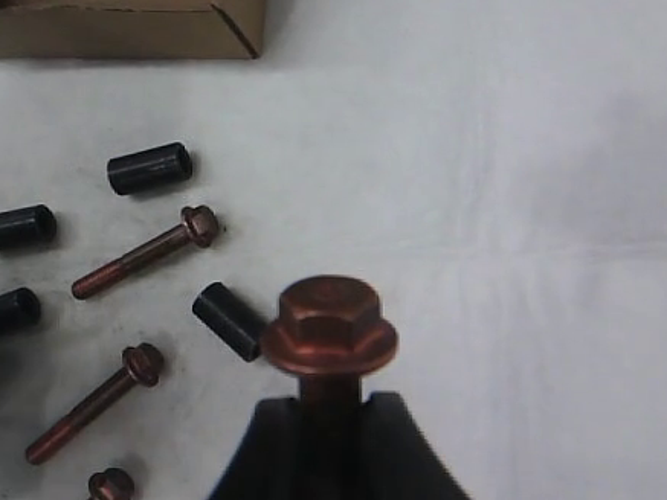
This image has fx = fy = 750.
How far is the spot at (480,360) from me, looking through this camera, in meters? approx. 0.314 meters
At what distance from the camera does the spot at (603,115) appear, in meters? approx. 0.320 meters
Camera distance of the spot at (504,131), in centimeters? approx. 32.7 centimeters
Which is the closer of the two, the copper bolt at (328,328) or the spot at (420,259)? the copper bolt at (328,328)
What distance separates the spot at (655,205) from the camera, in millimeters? approx. 310 millimeters
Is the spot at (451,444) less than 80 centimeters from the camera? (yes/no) yes
